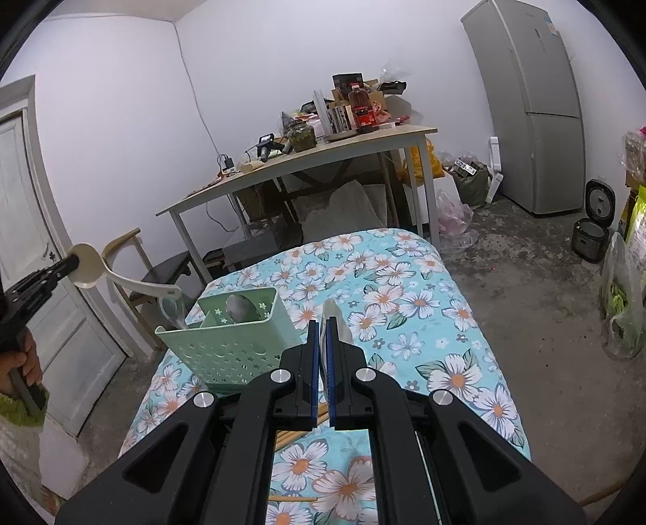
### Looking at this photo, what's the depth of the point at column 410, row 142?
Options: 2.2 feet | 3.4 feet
2.2 feet

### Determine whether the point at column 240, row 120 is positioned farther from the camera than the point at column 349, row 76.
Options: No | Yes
Yes

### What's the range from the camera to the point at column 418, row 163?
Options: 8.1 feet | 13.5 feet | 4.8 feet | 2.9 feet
4.8 feet

